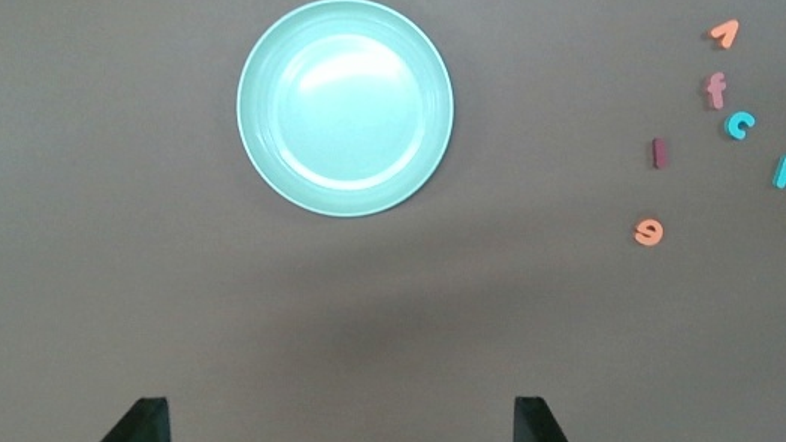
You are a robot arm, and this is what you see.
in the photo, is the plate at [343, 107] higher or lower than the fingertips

higher

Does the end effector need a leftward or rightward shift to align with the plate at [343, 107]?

left

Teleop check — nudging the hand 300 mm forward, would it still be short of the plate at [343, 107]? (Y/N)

Y

